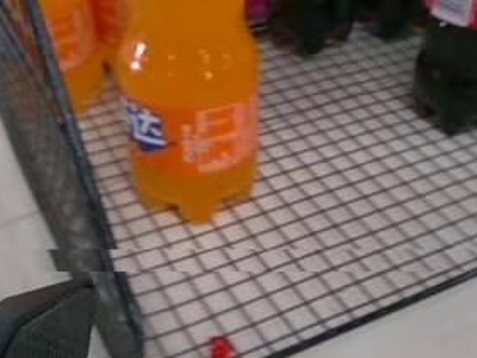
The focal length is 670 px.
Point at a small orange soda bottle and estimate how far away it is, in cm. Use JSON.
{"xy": [187, 26], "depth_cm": 26.6}
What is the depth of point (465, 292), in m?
0.28
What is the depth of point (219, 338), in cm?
26.5
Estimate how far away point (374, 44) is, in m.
0.46
